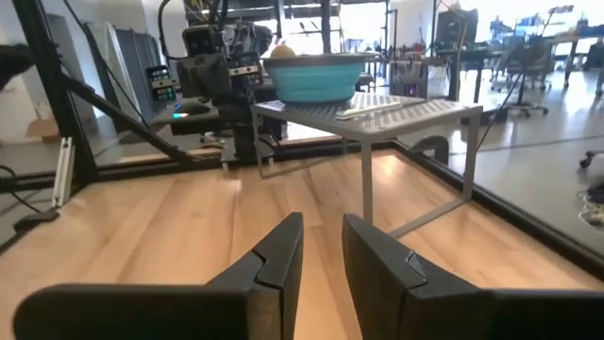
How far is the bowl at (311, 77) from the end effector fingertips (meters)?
0.400
